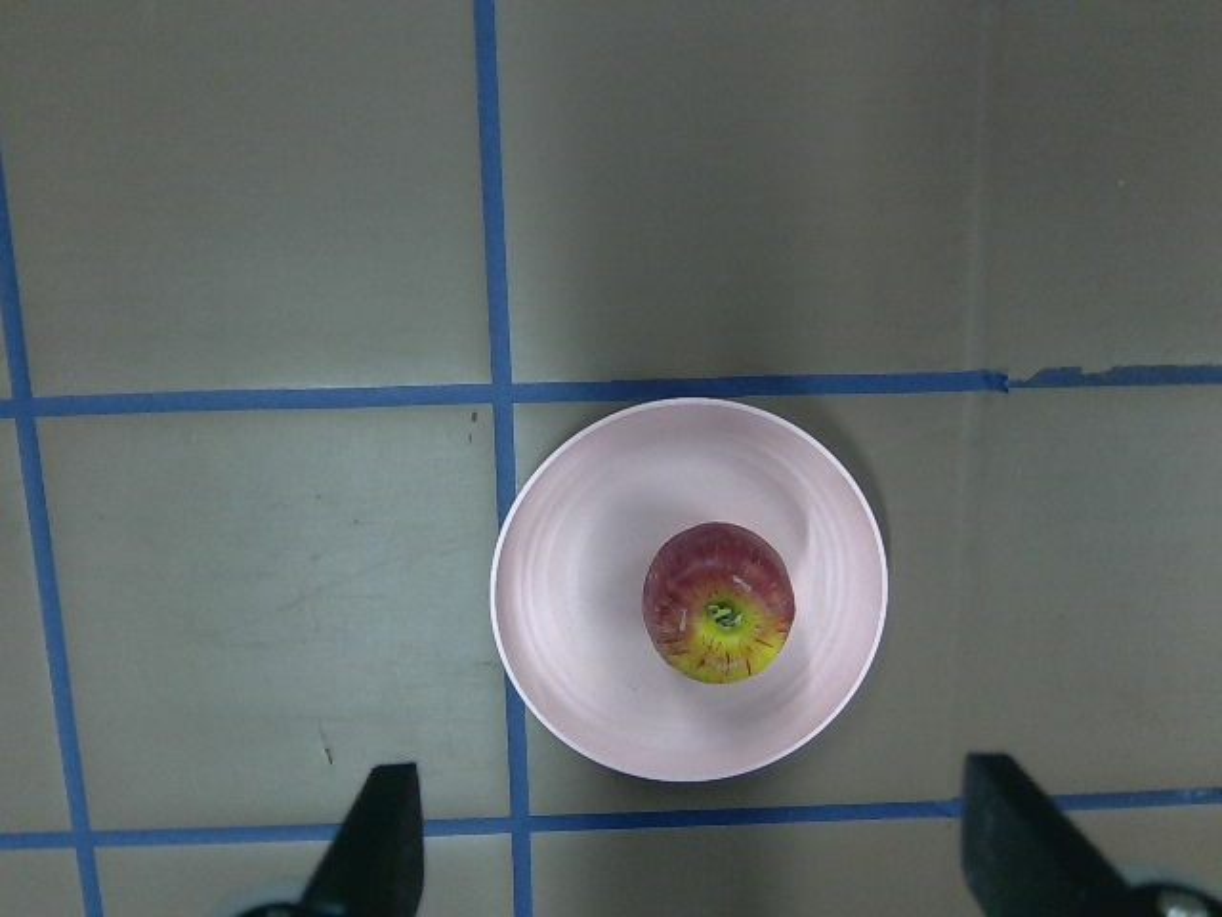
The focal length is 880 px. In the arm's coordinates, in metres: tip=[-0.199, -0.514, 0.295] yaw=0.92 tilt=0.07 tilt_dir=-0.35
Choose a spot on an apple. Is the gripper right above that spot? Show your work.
Apple: pixel (718, 593)
Spot straight below the gripper: (628, 474)
Offset right in the picture ≈ 0.038 m
Offset up in the picture ≈ -0.044 m
Picture right, in the arm's axes = (cos(yaw), sin(yaw)) = (cos(0.92), sin(0.92)) = (0.606, 0.796)
Picture up, in the arm's axes = (-sin(yaw), cos(yaw)) = (-0.796, 0.606)
Move = offset right · picture right + offset up · picture up = 0.038 · (0.606, 0.796) + (-0.044) · (-0.796, 0.606) = (0.058, 0.004) m
Target = tip + move = (-0.199, -0.514) + (0.058, 0.004) = (-0.141, -0.510) m
Length of the move = √(0.058² + 0.004²) = 0.058 m
Lined up (within 0.02 m)? 0.058 ≥ 0.02, so no
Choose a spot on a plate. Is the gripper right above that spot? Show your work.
Plate: pixel (655, 469)
Spot straight below the gripper: (628, 474)
Offset right in the picture ≈ 0.015 m
Offset up in the picture ≈ 0.002 m
Picture right, in the arm's axes = (cos(yaw), sin(yaw)) = (cos(0.92), sin(0.92)) = (0.606, 0.796)
Picture up, in the arm's axes = (-sin(yaw), cos(yaw)) = (-0.796, 0.606)
Move = offset right · picture right + offset up · picture up = 0.015 · (0.606, 0.796) + 0.002 · (-0.796, 0.606) = (0.007, 0.013) m
Target = tip + move = (-0.199, -0.514) + (0.007, 0.013) = (-0.192, -0.501) m
Length of the move = √(0.007² + 0.013²) = 0.015 m
Lined up (within 0.02 m)? 0.015 < 0.02, so yes
